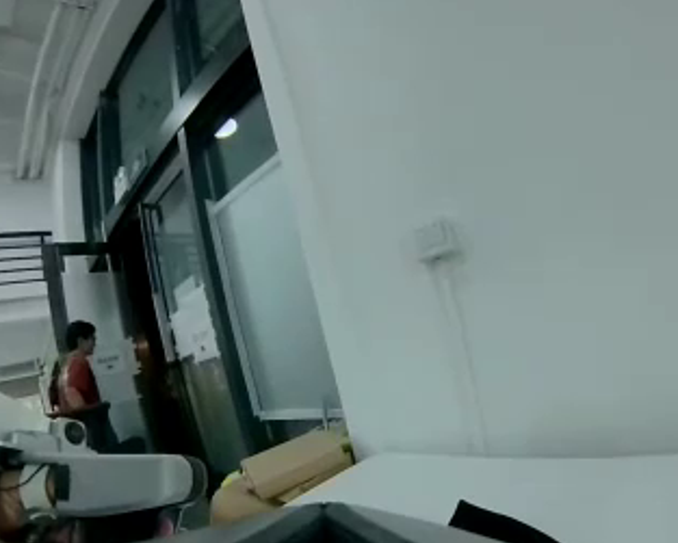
Point (596, 438) sits 500 mm from the camera.
Comparing how far point (416, 340) and point (284, 412) are from the camera, the farther is point (284, 412).
The straight-line distance between point (416, 340) and point (295, 150) is 670 mm.
